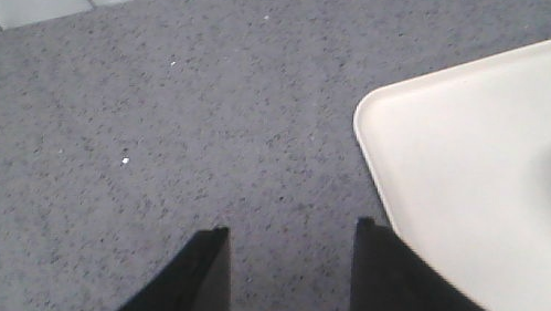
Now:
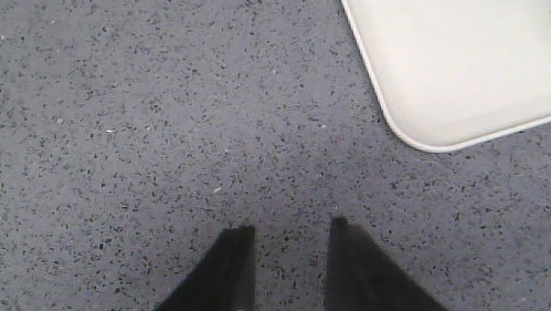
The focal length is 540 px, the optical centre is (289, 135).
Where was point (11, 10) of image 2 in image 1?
[90, 215]
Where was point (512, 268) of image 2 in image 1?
out of view
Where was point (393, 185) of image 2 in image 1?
out of view
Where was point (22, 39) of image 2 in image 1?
[99, 243]
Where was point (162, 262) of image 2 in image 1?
out of view
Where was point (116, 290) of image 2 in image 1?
out of view
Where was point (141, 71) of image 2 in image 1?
hidden
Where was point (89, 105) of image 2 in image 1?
hidden
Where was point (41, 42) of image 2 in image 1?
[116, 246]
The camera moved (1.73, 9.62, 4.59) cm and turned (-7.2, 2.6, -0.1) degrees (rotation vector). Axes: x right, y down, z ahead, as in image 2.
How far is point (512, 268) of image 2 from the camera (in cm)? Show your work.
In image 1: out of view, so can't triangulate
Depth by eye ≈ 31.9 cm
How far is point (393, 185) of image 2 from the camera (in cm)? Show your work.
In image 1: out of view, so can't triangulate
Depth by eye ≈ 33.7 cm
